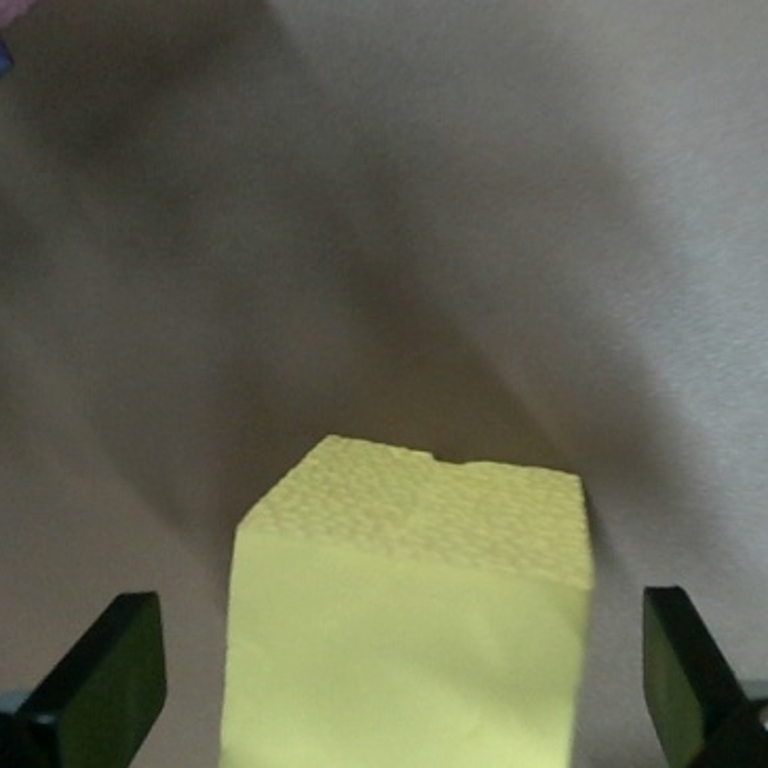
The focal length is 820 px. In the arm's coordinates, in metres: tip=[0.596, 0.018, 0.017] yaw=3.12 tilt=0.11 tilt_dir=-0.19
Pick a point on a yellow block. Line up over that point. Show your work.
Yellow block: at (408, 589)
Where the gripper would land: (404, 600)
Error right in the picture ~ 0.008 m
Error up in the picture ~ 0.019 m
Picture right, in the arm's axes = (cos(yaw), sin(yaw)) = (cos(3.12), sin(3.12)) = (-1.000, 0.022)
Picture up, in the arm's axes = (-sin(yaw), cos(yaw)) = (-0.022, -1.000)
Move = error right * picture right + error up * picture up = 0.008 * (-1.000, 0.022) + 0.019 * (-0.022, -1.000) = (-0.008, -0.019) m
New position = tip + move = (0.596, 0.018) + (-0.008, -0.019) = (0.588, -0.001) m
Distance to move = sqrt((-0.008)**2 + (-0.019)**2) = 0.021 m
Lined up before moving (within 0.02 m)? 0.021 >= 0.02, so no
